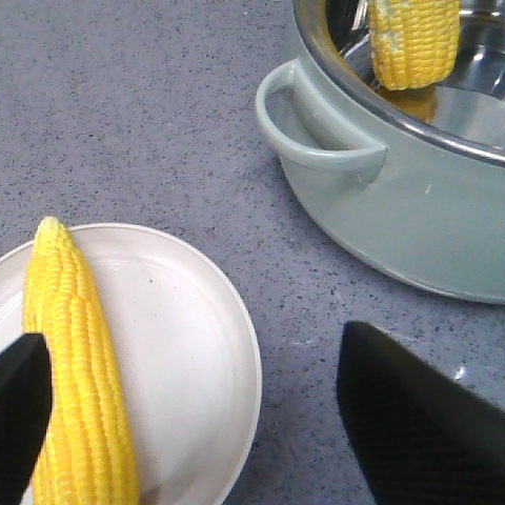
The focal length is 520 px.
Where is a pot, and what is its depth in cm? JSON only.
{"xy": [427, 189], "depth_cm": 23.1}
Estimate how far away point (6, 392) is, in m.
0.089
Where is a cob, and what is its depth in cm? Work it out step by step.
Pixel: (412, 32)
Edge pixels: (371, 45), (457, 45)
Apparent size = 457 - 371 = 86 px
Physical size ~ 5.1 cm
Distance = focal length * physical size / apparent size = 520 * 5.1 / 86 = 30.8 cm
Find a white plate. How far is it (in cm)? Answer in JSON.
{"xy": [181, 326], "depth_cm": 31.3}
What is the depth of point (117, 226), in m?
0.336
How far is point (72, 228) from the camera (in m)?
0.338
